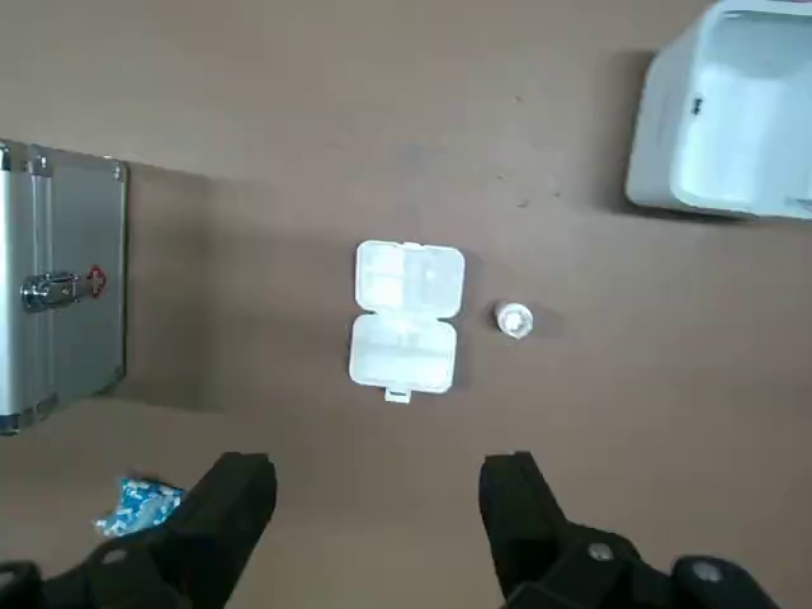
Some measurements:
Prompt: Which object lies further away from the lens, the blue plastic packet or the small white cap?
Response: the blue plastic packet

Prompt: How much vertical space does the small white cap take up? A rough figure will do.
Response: 4 cm

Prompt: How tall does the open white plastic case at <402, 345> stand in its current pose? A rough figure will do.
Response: 3 cm

